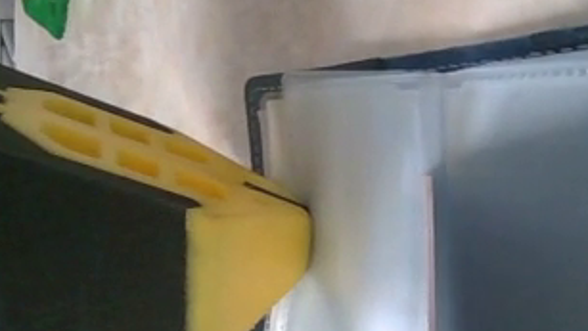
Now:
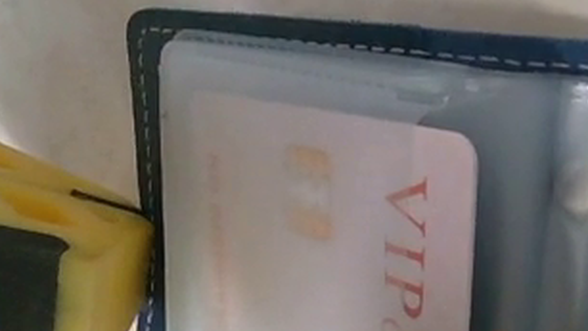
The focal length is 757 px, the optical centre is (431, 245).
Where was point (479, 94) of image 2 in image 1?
[376, 104]
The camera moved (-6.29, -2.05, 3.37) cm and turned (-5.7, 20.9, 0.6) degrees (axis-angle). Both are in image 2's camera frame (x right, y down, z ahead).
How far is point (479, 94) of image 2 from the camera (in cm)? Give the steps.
Same point in image 1: (376, 104)
Lens distortion: small
Corrected for the turn = (376, 104) rotated by (5.7, -20.9, -0.6) degrees = (69, 7)
Disparity in x = 69 - 479 = -410 px
Pixels from centre = 69 - 431 = -362 px
Depth = (focal length * move right - pixels from centre * move ahead) / disparity = (757 * (-6.29) - (-362) * 3.37) / (-410) = (-4761.53 - (-1219.94)) / (-410) = -3541.59 / (-410) = 8.6 cm
